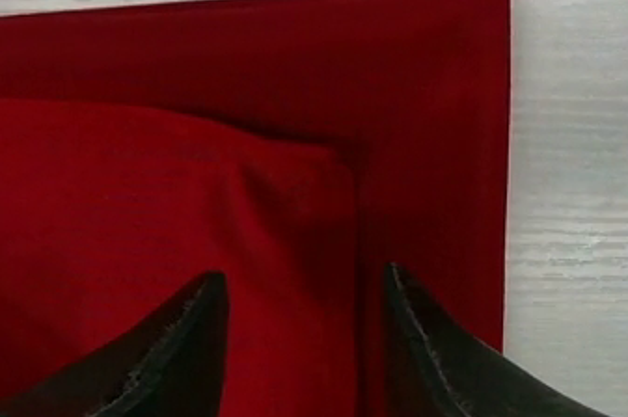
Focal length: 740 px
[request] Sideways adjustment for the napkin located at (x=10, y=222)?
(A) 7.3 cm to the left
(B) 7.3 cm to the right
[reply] A
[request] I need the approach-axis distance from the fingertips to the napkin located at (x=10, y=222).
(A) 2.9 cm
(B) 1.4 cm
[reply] A
